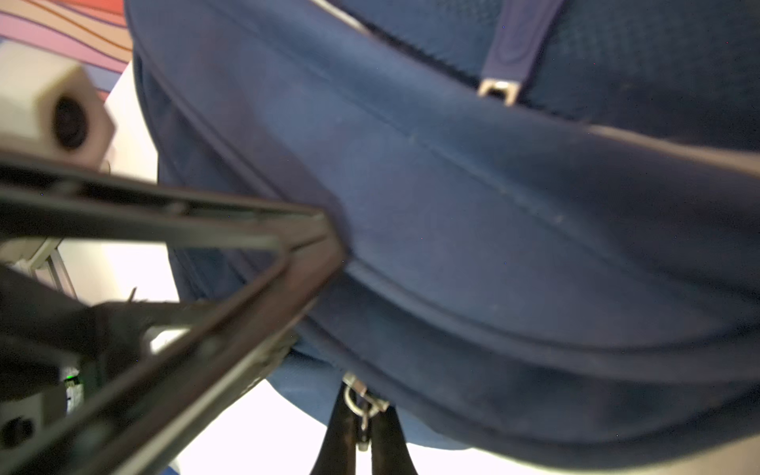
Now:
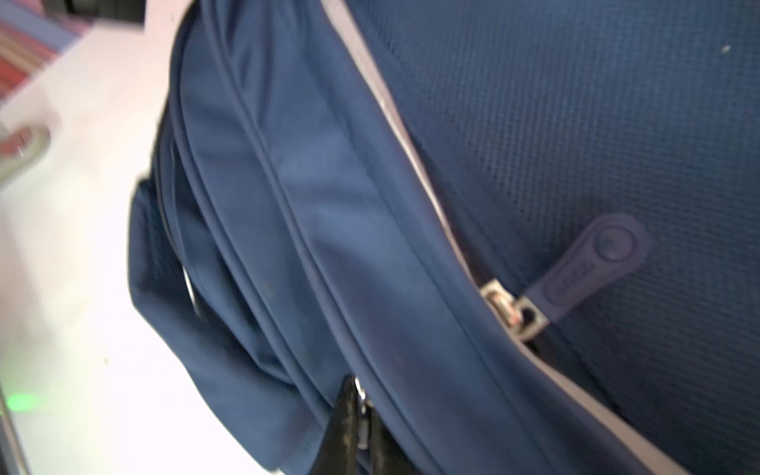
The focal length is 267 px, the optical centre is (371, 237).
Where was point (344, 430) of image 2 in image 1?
on the gripper
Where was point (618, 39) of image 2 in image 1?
out of view
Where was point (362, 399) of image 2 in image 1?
moved
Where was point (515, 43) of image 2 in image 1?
out of view
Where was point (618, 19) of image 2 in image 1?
out of view
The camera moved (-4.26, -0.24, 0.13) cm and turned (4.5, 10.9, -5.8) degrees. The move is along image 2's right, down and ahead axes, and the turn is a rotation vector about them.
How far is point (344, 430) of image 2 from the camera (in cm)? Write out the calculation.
Match in image 1: it moves with the camera, so can't triangulate
Depth ~ 6.9 cm
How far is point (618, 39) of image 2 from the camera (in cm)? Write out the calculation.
Match in image 1: out of view, so can't triangulate
Depth ~ 8.4 cm
